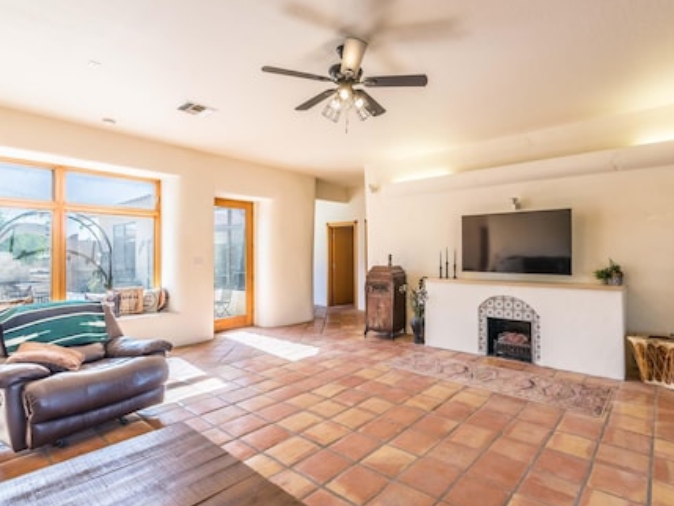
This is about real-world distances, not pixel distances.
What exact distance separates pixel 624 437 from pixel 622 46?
2.83 m

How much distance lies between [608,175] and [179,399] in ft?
16.1

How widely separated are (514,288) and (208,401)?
3.38 metres

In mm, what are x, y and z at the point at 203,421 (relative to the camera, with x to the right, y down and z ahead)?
(-982, 1299, 3012)

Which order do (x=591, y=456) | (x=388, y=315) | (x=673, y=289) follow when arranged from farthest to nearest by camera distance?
(x=388, y=315)
(x=673, y=289)
(x=591, y=456)

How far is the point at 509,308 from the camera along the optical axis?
416 cm

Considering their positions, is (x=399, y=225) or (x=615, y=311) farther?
(x=399, y=225)

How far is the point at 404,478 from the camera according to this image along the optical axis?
6.78 ft

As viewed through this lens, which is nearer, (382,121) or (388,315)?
(382,121)

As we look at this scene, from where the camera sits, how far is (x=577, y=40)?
2446 mm

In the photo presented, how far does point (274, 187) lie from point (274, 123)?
88.0 inches

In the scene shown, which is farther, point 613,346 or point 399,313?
point 399,313

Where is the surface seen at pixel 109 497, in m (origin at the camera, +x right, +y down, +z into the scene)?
(-0.84, 0.93, 1.55)

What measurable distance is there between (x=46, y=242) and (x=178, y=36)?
11.4 ft

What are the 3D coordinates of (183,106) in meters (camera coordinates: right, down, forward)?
(-1.52, -1.51, 4.09)

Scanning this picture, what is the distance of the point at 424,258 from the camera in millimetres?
5515

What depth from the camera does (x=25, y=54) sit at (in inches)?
127

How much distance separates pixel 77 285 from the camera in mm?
5220

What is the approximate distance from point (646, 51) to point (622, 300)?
2250mm

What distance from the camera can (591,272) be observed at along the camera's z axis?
3877 millimetres

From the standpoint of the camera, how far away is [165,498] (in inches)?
59.4

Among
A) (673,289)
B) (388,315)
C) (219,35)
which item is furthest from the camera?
(388,315)

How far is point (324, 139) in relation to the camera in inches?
196
